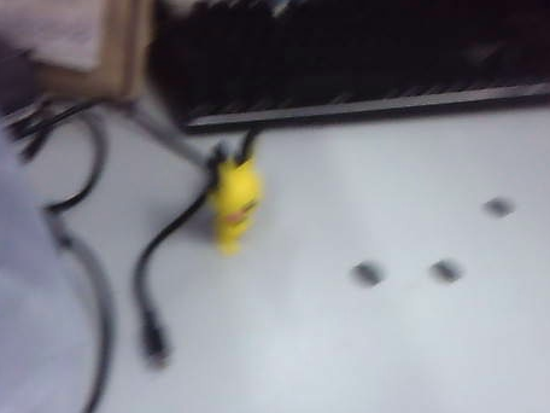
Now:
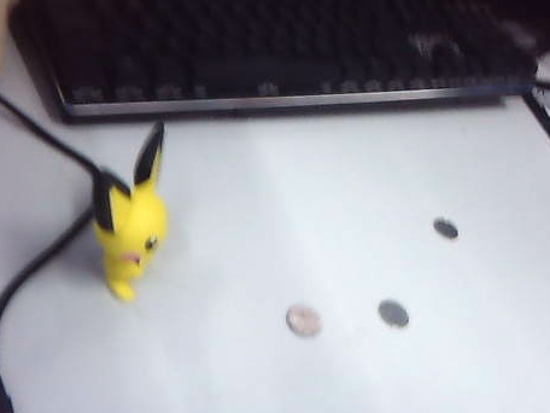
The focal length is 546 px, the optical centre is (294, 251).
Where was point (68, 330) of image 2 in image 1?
[192, 272]
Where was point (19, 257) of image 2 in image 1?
[158, 224]
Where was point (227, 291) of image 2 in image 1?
[306, 251]
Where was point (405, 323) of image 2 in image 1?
[457, 278]
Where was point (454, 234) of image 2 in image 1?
[507, 212]
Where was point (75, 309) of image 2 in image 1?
[196, 259]
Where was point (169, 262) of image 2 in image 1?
[262, 230]
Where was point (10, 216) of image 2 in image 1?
[150, 197]
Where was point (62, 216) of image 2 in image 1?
[185, 197]
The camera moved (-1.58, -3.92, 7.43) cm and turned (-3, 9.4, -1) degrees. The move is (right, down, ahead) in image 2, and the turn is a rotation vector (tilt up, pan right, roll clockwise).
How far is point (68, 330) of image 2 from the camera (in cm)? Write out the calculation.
In image 1: (192, 272)
Lens distortion: small
Without the rotation = (192, 272) rotated by (3, -9.4, 1) degrees = (95, 241)
Parallax in y = 241 - 330 = -89 px
Pixels from centre = 241 - 251 = -10 px
Depth = (focal length * move down - pixels from centre * move ahead) / parallax = (546 * (-3.92) - (-10) * 7.43) / (-89) = (-2140.32 - (-74.3)) / (-89) = -2066.02 / (-89) = 23.2 cm
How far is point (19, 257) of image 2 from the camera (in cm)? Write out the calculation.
In image 1: (158, 224)
Lens distortion: small
Without the rotation = (158, 224) rotated by (3, -9.4, 1) degrees = (58, 189)
Parallax in y = 189 - 257 = -68 px
Pixels from centre = 189 - 251 = -62 px
Depth = (focal length * move down - pixels from centre * move ahead) / parallax = (546 * (-3.92) - (-62) * 7.43) / (-68) = (-2140.32 - (-460.66)) / (-68) = -1679.66 / (-68) = 24.7 cm
